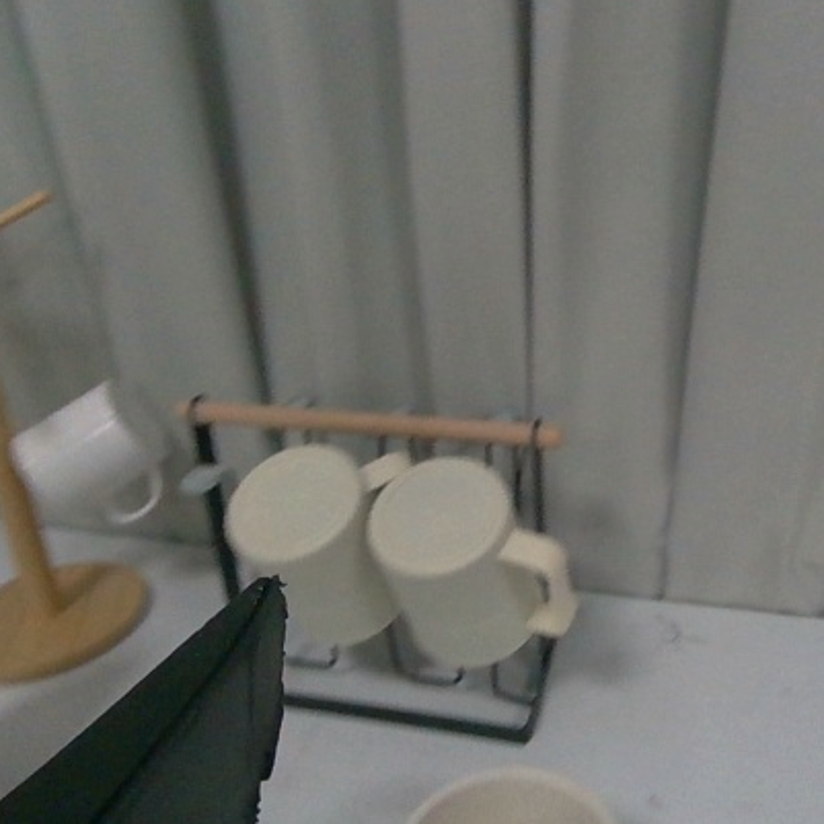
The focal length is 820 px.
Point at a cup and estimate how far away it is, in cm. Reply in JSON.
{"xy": [479, 584], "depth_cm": 41.0}
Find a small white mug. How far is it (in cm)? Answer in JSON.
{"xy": [99, 440], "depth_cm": 52.4}
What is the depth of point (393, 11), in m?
0.445
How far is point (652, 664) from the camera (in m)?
0.538
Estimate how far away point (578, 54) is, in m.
0.417
